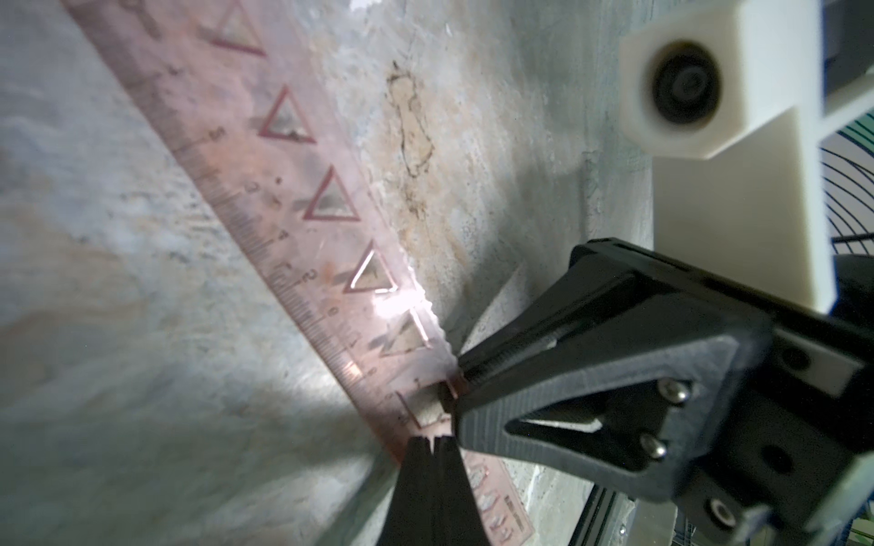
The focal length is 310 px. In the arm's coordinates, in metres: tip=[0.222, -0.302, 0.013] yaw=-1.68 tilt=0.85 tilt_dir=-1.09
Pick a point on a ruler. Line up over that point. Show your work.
Ruler: at (210, 67)
Spot straight below the gripper: (414, 440)
Error right in the picture ≈ -0.054 m
Error up in the picture ≈ 0.090 m
Picture right, in the arm's axes = (cos(yaw), sin(yaw)) = (cos(-1.68), sin(-1.68)) = (-0.109, -0.994)
Picture up, in the arm's axes = (-sin(yaw), cos(yaw)) = (0.994, -0.109)
Move = error right × picture right + error up × picture up = -0.054 × (-0.109, -0.994) + 0.090 × (0.994, -0.109) = (0.095, 0.044) m
Goal = tip + move = (0.222, -0.302) + (0.095, 0.044) = (0.317, -0.258) m
Distance to move = √(0.095² + 0.044²) = 0.105 m
Lined up before the move (within 0.02 m)? 0.105 ≥ 0.02, so no
